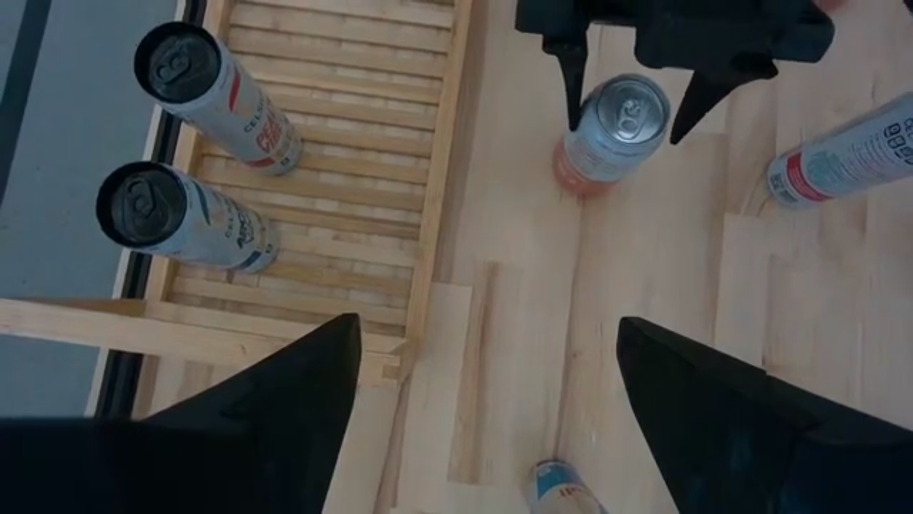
- Which direction, left or right as seen by the camera, moves the silver-topped can near <616, 137> horizontally farther from the Red Bull can near <858, 157>?
= left
- If a spotlight sweeping sideways lit the silver-topped can near <616, 137> first and then the Red Bull can near <858, 157>, which way was it moving, left or right?
= right
